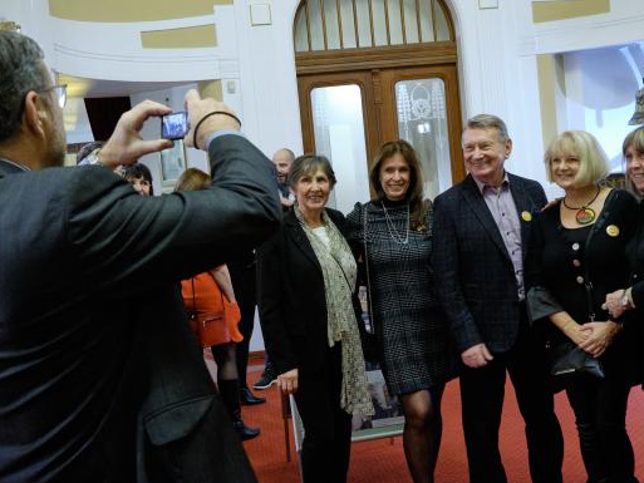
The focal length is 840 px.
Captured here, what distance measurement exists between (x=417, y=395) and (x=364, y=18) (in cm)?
555

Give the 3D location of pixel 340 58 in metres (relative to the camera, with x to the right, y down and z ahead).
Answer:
(0.18, -1.74, 7.93)

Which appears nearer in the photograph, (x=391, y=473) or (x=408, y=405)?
(x=408, y=405)

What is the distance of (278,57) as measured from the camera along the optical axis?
7.55m

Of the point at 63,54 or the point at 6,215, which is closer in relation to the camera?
the point at 6,215

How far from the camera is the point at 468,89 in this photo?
7884 mm

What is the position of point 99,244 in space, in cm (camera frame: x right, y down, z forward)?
(-27, 0, 102)

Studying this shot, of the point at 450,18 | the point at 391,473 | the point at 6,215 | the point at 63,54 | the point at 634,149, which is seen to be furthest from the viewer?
the point at 450,18

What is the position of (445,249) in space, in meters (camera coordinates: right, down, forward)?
(0.45, 0.03, 3.07)

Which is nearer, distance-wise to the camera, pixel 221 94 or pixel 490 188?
pixel 490 188

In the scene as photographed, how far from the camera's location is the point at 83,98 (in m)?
8.83

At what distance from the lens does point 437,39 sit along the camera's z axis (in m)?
8.13

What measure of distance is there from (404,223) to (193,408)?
2208 millimetres

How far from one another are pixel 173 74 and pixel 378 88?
6.41 ft

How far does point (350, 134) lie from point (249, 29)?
1391 millimetres

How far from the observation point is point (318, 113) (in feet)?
26.3

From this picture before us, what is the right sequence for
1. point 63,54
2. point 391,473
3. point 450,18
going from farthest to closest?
point 450,18 > point 63,54 > point 391,473

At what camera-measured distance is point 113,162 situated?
4.31 ft

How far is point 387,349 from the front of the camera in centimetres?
320

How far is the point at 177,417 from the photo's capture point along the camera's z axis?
1.11 metres

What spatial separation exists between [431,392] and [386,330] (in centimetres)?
29

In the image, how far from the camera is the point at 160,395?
1.12 m

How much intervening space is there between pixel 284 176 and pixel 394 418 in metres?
2.32
